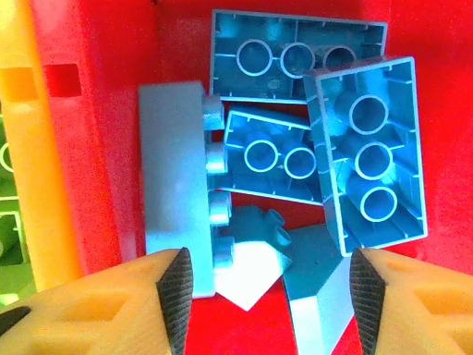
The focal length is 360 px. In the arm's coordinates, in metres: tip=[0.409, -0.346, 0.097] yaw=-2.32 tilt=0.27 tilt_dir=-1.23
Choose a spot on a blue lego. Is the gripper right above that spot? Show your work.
Blue lego: pixel (264, 52)
Where the gripper would land: (254, 195)
Error right in the image ≈ 0.005 m
Error up in the image ≈ 0.055 m
Image right, in the arm's axes = (cos(yaw), sin(yaw)) = (cos(-2.32), sin(-2.32)) = (-0.681, -0.732)
Image up, in the arm's axes = (-sin(yaw), cos(yaw)) = (0.732, -0.681)
Move = error right * image right + error up * image up = 0.005 * (-0.681, -0.732) + 0.055 * (0.732, -0.681) = (0.037, -0.041) m
Goal = tip + move = (0.409, -0.346) + (0.037, -0.041) = (0.446, -0.387) m
Distance to move = sqrt(0.037^2 + (-0.041)^2) = 0.055 m
Lined up (within 0.02 m)? 0.055 >= 0.02, so no
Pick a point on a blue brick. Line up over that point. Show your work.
Blue brick: pixel (268, 144)
Where the gripper would land: (254, 195)
Error right in the image ≈ 0.006 m
Error up in the image ≈ 0.020 m
Image right, in the arm's axes = (cos(yaw), sin(yaw)) = (cos(-2.32), sin(-2.32)) = (-0.681, -0.732)
Image up, in the arm's axes = (-sin(yaw), cos(yaw)) = (0.732, -0.681)
Move = error right * image right + error up * image up = 0.006 * (-0.681, -0.732) + 0.020 * (0.732, -0.681) = (0.011, -0.018) m
Goal = tip + move = (0.409, -0.346) + (0.011, -0.018) = (0.420, -0.364) m
Distance to move = sqrt(0.011^2 + (-0.018)^2) = 0.021 m
Lined up already (within 0.02 m)? 0.021 >= 0.02, so no
